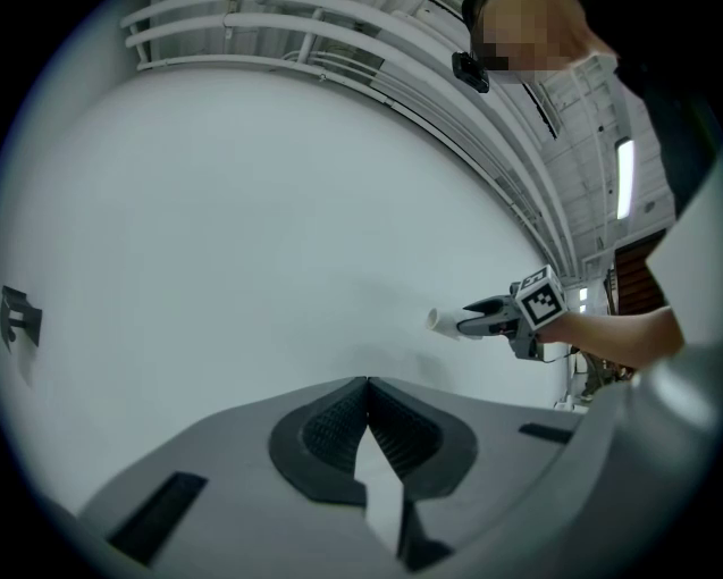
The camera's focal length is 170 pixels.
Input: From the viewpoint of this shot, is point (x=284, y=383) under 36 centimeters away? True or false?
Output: True
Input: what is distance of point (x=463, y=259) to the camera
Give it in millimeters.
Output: I'd say 623 millimeters.
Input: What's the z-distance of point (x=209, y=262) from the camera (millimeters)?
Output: I'd say 261 millimeters.
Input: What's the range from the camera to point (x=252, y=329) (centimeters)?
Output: The camera is 26.9 centimeters from point (x=252, y=329).
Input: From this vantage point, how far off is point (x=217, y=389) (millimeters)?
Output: Its depth is about 215 millimeters.
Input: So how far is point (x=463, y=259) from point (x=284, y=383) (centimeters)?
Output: Roughly 71.3 centimeters in a straight line.
